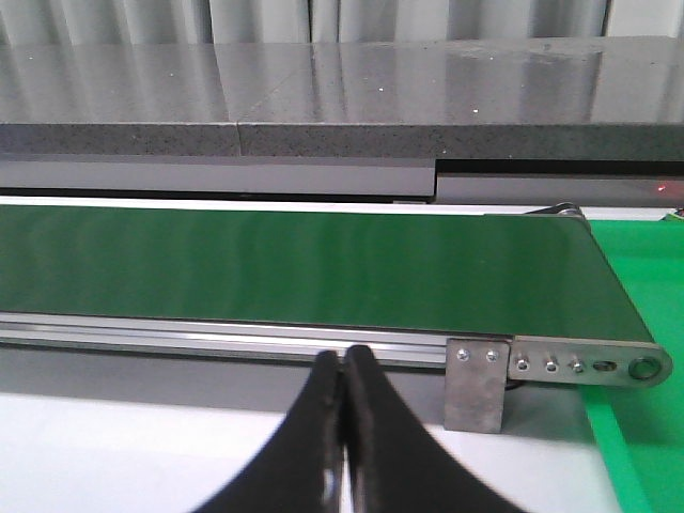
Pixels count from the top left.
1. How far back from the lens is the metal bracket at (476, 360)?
Maybe 11.5 inches.
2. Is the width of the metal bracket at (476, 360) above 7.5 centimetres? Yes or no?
No.
